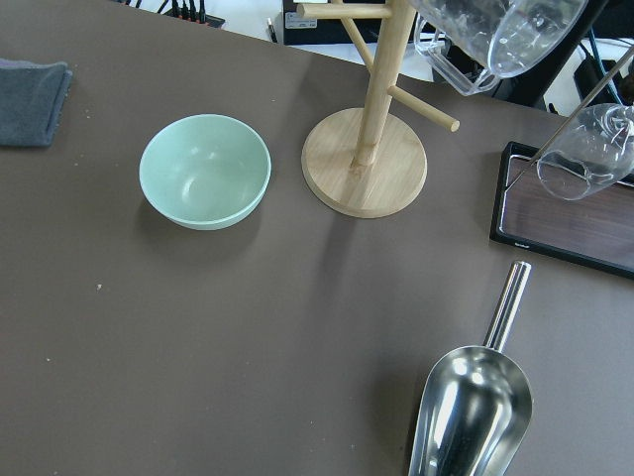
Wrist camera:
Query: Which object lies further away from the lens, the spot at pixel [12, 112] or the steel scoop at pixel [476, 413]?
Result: the spot at pixel [12, 112]
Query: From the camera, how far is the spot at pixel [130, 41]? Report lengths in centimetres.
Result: 61.3 cm
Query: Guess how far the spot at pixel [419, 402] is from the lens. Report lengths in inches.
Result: 17.6 in
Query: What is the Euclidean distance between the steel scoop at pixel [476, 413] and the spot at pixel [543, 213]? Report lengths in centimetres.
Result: 24.7 cm
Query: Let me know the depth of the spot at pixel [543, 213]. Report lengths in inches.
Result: 20.9 in
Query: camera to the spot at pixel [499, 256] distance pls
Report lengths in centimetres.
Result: 51.5 cm
